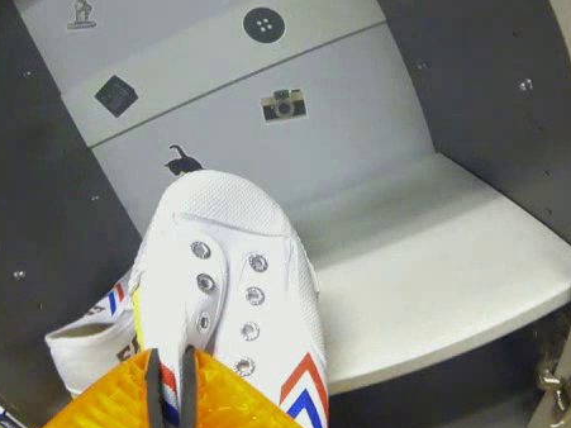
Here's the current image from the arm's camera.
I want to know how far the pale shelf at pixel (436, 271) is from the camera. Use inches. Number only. 10.3
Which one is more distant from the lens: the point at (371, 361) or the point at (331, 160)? point at (331, 160)
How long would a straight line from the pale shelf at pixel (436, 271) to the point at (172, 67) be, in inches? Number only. 12.2
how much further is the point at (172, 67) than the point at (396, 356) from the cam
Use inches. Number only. 6.2
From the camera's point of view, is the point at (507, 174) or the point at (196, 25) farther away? point at (196, 25)
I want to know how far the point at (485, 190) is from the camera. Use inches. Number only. 12.3
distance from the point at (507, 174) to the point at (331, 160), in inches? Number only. 7.3
